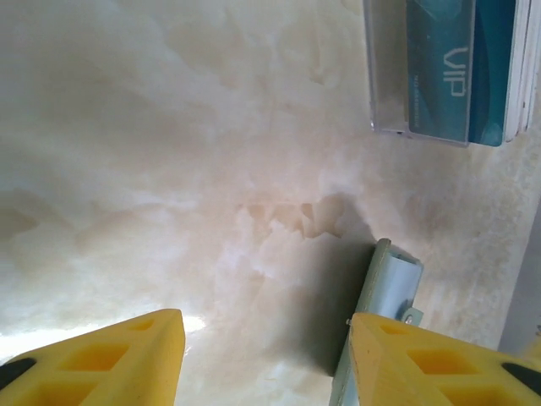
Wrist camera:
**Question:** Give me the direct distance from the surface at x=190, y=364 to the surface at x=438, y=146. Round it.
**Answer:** 25 cm

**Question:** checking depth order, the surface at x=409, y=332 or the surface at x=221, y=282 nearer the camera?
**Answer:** the surface at x=409, y=332

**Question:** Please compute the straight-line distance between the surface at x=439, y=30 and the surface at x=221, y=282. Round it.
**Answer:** 15 cm

